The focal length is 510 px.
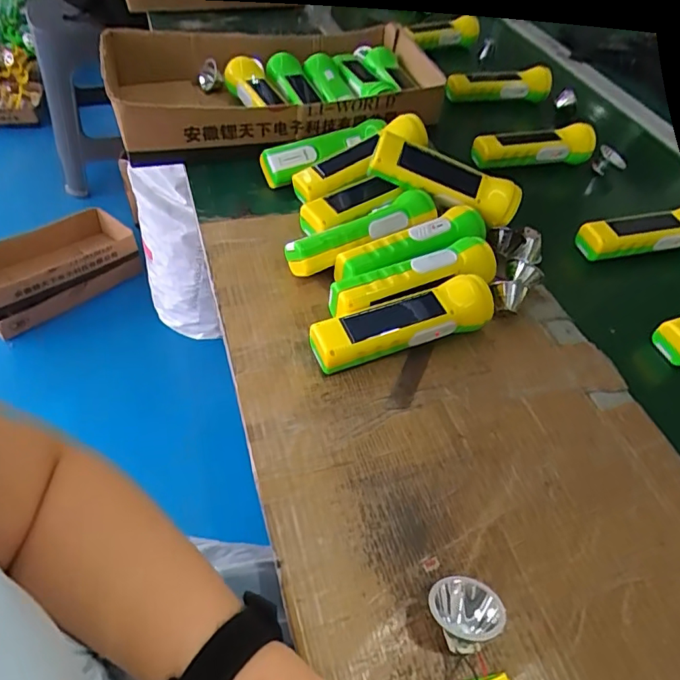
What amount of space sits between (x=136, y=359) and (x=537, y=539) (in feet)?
4.120

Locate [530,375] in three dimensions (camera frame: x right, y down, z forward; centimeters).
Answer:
(17.3, 3.2, 45.9)

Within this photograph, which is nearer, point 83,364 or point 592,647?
point 592,647

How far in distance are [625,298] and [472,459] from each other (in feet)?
1.305

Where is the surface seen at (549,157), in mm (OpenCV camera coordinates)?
(289, -252, 700)

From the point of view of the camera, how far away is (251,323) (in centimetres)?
46.0

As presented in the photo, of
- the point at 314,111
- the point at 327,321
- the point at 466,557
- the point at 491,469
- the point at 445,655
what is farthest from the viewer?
the point at 314,111

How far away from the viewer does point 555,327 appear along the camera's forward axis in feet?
1.655

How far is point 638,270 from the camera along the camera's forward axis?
2.106 feet

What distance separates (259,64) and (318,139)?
233mm

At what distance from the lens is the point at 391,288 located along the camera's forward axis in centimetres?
46.2

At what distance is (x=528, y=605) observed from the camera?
1.098ft

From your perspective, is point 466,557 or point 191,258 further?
point 191,258

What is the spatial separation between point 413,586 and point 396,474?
79 millimetres

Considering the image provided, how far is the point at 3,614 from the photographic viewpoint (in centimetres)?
16.6

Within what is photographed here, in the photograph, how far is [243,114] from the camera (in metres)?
0.585

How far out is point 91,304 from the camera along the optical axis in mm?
1328

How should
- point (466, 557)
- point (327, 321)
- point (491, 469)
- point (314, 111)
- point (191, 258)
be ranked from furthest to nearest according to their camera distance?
point (191, 258) > point (314, 111) > point (327, 321) > point (491, 469) > point (466, 557)

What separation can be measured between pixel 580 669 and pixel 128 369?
4.346ft

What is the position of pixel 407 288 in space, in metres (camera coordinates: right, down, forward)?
(0.062, -0.048, 0.467)

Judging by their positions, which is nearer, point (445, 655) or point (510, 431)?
point (445, 655)

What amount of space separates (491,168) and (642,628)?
564mm

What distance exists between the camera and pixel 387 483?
1.249 feet
